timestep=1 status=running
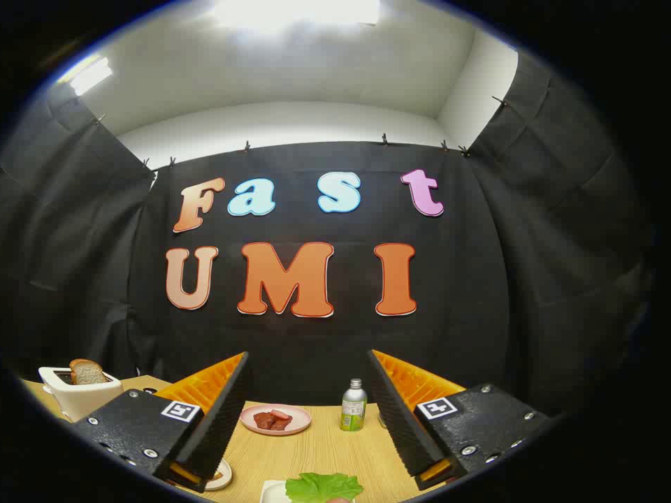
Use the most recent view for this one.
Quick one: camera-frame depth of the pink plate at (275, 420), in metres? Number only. 0.435
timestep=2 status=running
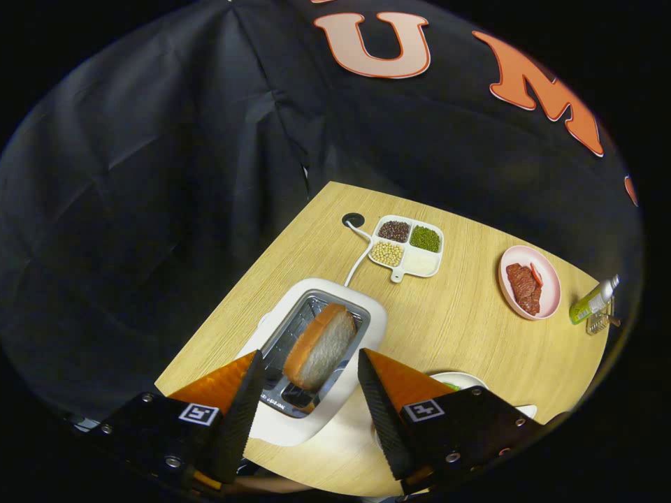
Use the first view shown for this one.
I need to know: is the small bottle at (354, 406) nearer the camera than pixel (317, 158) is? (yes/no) Yes
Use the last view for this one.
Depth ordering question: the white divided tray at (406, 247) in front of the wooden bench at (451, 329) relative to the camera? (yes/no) No
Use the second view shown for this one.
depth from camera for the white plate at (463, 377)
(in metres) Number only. 0.274
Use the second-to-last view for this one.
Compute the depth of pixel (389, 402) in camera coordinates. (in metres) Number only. 0.086
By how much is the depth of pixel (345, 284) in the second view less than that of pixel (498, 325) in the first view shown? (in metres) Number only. 0.271
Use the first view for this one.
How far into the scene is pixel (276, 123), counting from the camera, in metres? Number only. 1.626
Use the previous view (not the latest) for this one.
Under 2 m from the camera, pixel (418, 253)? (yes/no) Yes
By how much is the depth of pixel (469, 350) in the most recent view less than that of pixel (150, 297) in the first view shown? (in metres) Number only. 0.528
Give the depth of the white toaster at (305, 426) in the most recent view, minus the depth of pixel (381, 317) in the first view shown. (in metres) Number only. -0.635
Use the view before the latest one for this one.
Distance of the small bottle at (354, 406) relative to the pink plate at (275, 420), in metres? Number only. 0.227
